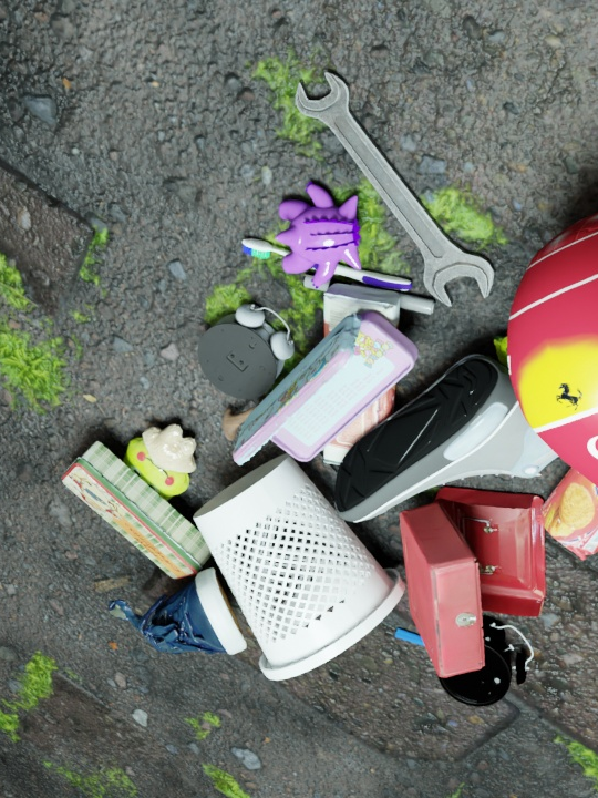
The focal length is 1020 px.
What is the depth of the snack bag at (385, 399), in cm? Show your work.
Edge pixels: (338, 283), (338, 464)
Real size across the view ≈ 19.3 cm
Size in pixels = 464 - 283 = 181 px
Depth = focal length × real size / size in pixels = 1020 × 19.3 / 181 = 108.8 cm
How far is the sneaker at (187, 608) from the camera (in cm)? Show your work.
Edge pixels: (110, 612), (217, 575)
Real size across the view ≈ 13.8 cm
Size in pixels = √((217 - 110)² + (612 - 575)²) = 113 px
Depth = focal length × real size / size in pixels = 1020 × 13.8 / 113 = 124.6 cm
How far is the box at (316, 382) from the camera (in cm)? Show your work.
Edge pixels: (238, 464), (385, 318)
Real size across the view ≈ 21.2 cm
Size in pixels = √((385 - 238)² + (464 - 318)²) = 207 px
Depth = focal length × real size / size in pixels = 1020 × 21.2 / 207 = 104.5 cm
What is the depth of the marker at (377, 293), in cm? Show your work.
Edge pixels: (305, 274), (434, 301)
Real size across the view ≈ 13.7 cm
Size in pixels = √((434 - 305)² + (301 - 274)²) = 132 px
Depth = focal length × real size / size in pixels = 1020 × 13.7 / 132 = 105.9 cm
